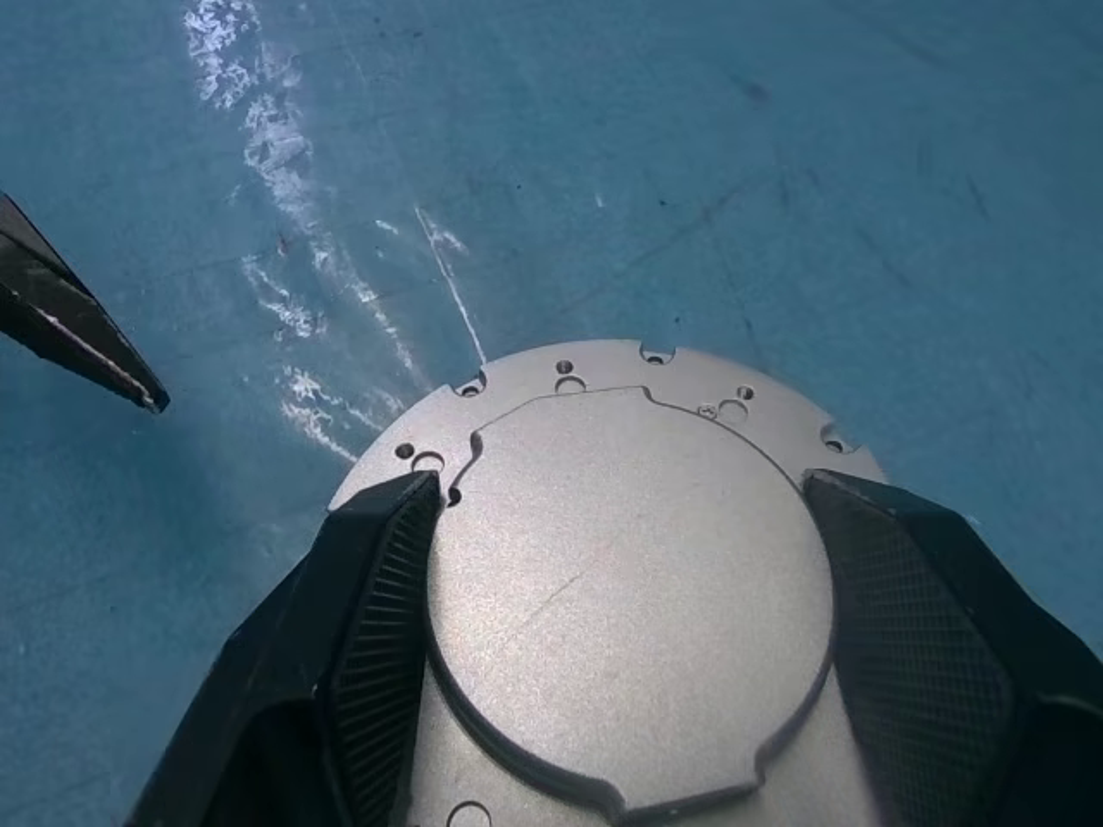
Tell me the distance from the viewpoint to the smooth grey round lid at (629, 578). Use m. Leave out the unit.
0.091
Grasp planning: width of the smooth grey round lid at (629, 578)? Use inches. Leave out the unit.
2.1
